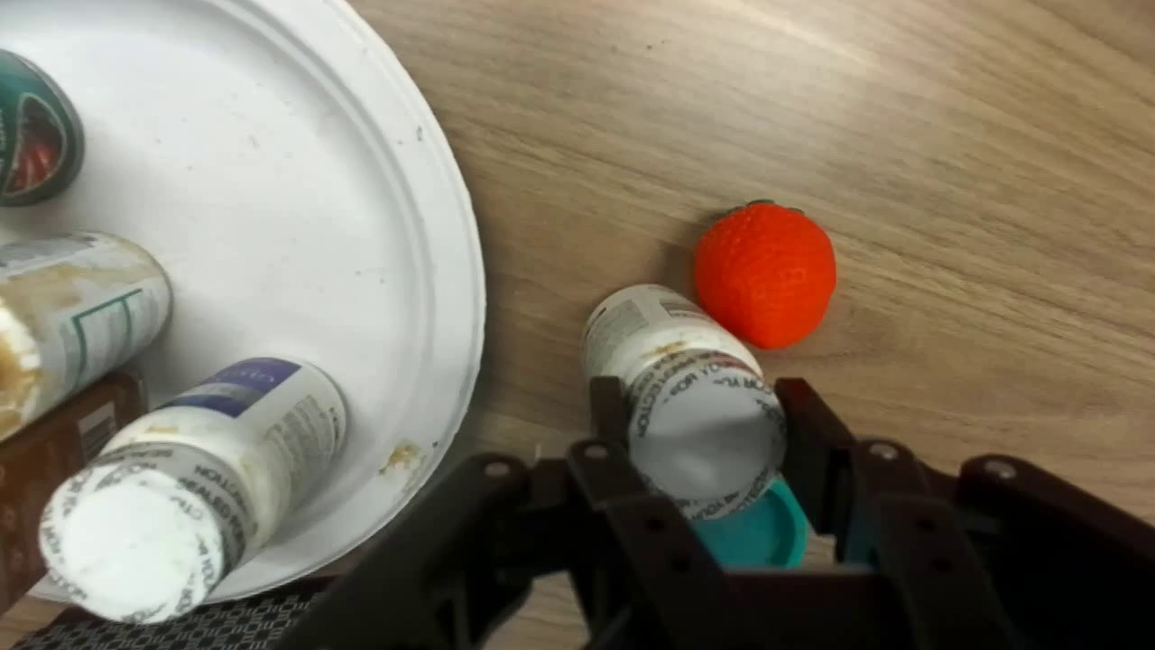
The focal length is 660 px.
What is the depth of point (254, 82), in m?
0.200
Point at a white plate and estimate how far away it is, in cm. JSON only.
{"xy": [271, 170], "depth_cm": 20.8}
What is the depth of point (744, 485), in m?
0.159
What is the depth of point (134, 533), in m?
0.147
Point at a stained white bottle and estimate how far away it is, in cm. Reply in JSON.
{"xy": [170, 511], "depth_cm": 14.6}
